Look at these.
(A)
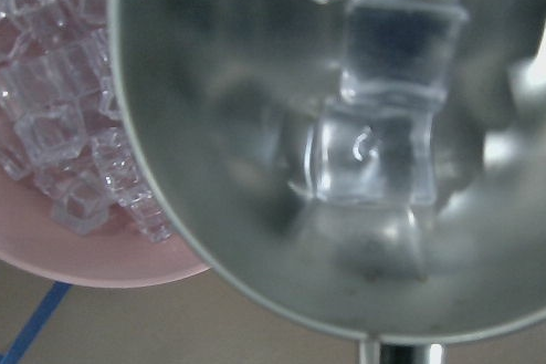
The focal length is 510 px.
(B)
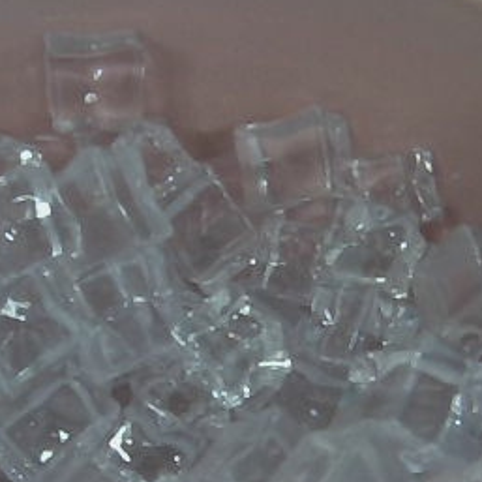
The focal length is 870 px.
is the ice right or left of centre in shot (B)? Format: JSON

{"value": "left"}

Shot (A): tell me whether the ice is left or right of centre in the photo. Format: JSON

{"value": "right"}

